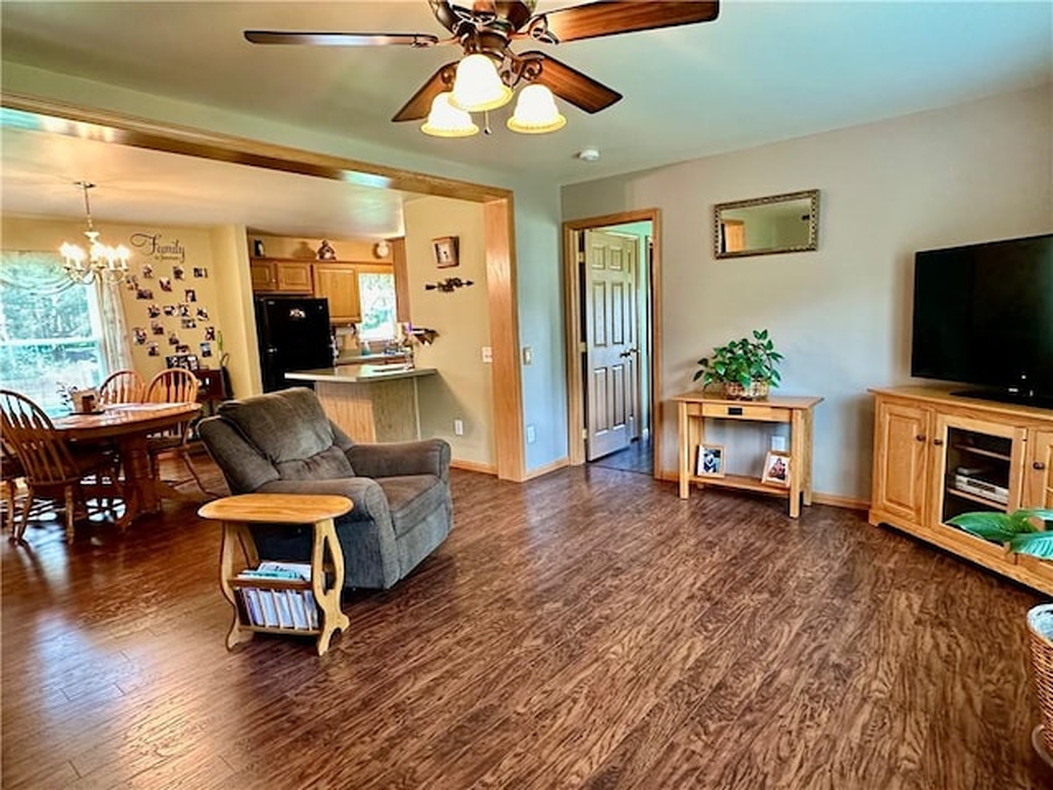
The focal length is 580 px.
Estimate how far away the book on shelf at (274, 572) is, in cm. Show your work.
Endpoints: (241, 572), (311, 576)
Actual size ~ 28.9 cm
Apparent size = sqrt((311 - 241)**2 + (576 - 572)**2) = 70 px
Distance from the camera = focal length * actual size / apparent size = 580 * 28.9 / 70 = 239.5 cm
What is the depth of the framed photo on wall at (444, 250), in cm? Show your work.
Endpoints: (446, 236), (446, 268)
Actual size ~ 27.3 cm
Apparent size = 268 - 236 = 32 px
Distance from the camera = focal length * actual size / apparent size = 580 * 27.3 / 32 = 494.8 cm
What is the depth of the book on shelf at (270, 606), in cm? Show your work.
Endpoints: (264, 590), (272, 627)
Actual size ~ 15.6 cm
Apparent size = sqrt((272 - 264)**2 + (627 - 590)**2) = 38 px
Distance from the camera = focal length * actual size / apparent size = 580 * 15.6 / 38 = 238.1 cm
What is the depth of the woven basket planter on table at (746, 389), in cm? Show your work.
Endpoints: (722, 389), (770, 389)
Actual size ~ 31.3 cm
Apparent size = 770 - 722 = 48 px
Distance from the camera = focal length * actual size / apparent size = 580 * 31.3 / 48 = 378.2 cm
